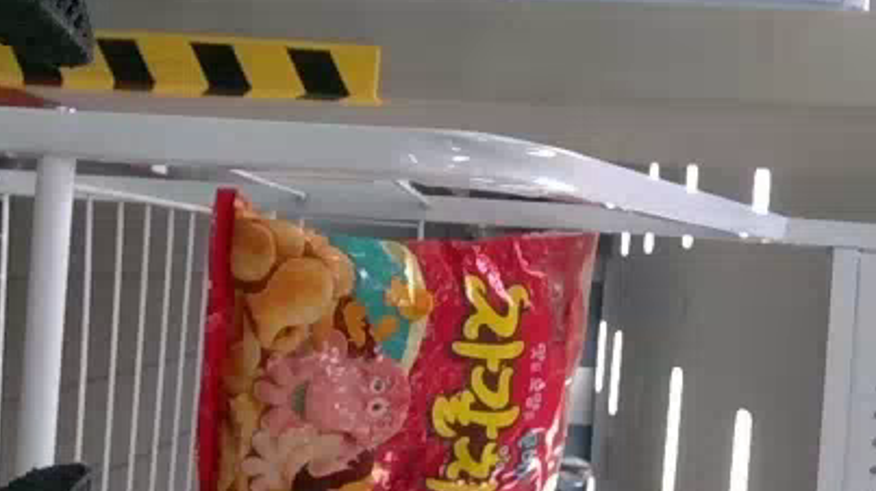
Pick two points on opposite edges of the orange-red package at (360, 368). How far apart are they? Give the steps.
Real size ≈ 20.6 cm
Endpoints: (204, 350), (567, 392)
Size in the image = sqrt((567 - 204)^2 + (392 - 350)^2) = 365 px
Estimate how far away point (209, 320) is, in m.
0.440
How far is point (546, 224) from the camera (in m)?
0.510
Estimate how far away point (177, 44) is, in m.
1.589
